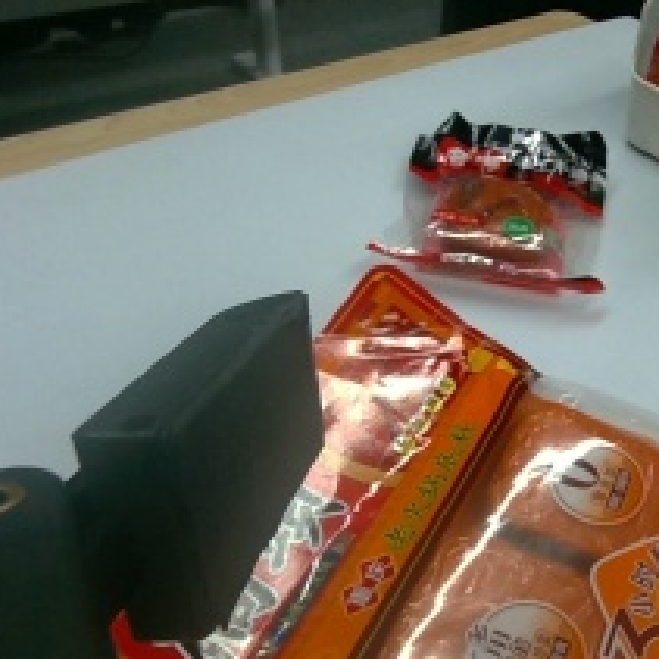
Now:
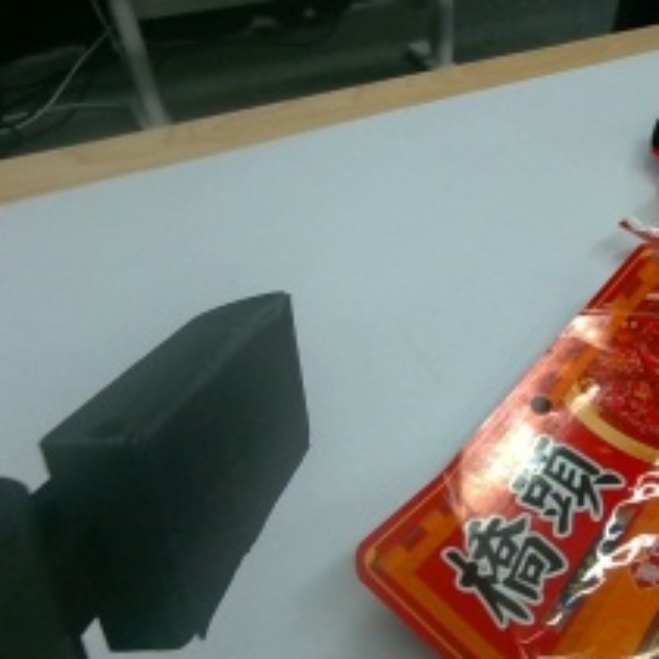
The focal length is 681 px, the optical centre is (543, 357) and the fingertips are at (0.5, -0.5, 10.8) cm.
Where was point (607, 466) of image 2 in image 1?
[331, 495]
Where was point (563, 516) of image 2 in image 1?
[279, 551]
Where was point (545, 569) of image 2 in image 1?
[255, 609]
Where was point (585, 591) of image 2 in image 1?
[294, 625]
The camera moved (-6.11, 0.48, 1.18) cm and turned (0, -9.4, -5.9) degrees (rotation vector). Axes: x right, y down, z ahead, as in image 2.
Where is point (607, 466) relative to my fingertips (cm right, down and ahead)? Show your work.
Match in image 1: (331, 495)
Lens distortion: small
Without the rotation = (331, 495) rotated by (0, 9.4, 5.9) degrees = (436, 474)
Shift in x = 436 - 607 = -171 px
Pixels from centre = 436 - 543 = -107 px
Depth = (focal length * move right - pixels from centre * move ahead) / shift = (681 * (-6.11) - (-107) * 1.18) / (-171) = (-4160.91 - (-126.26)) / (-171) = -4034.65 / (-171) = 23.6 cm
Right of the camera = (x - centre x) * depth / focal length = (607 - 543) * 23.6 / 681 = 2.2 cm
Down from the camera = (y - centre y) * depth / focal length = (466 - 357) * 23.6 / 681 = 3.8 cm
From the fingertips = (right, down, depth) - fingertips = (2.2, 3.8, 23.6) - (0.5, -0.5, 10.8) = (1.7, 4.3, 12.8) cm
If I closed now, would that point be between the fingertips? no
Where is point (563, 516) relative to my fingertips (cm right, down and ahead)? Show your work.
Match in image 1: (279, 551)
Lens distortion: small
Without the rotation = (279, 551) rotated by (0, 9.4, 5.9) degrees = (383, 520)
Shift in x = 383 - 563 = -180 px
Pixels from centre = 383 - 543 = -160 px
Depth = (focal length * move right - pixels from centre * move ahead) / shift = (681 * (-6.11) - (-160) * 1.18) / (-180) = (-4160.91 - (-188.8)) / (-180) = -3972.11 / (-180) = 22.1 cm
Right of the camera = (x - centre x) * depth / focal length = (563 - 543) * 22.1 / 681 = 0.6 cm
Down from the camera = (y - centre y) * depth / focal length = (516 - 357) * 22.1 / 681 = 5.2 cm
From the fingertips = (right, down, depth) - fingertips = (0.6, 5.2, 22.1) - (0.5, -0.5, 10.8) = (0.1, 5.7, 11.3) cm
If I closed now, would that point be between the fingertips? no
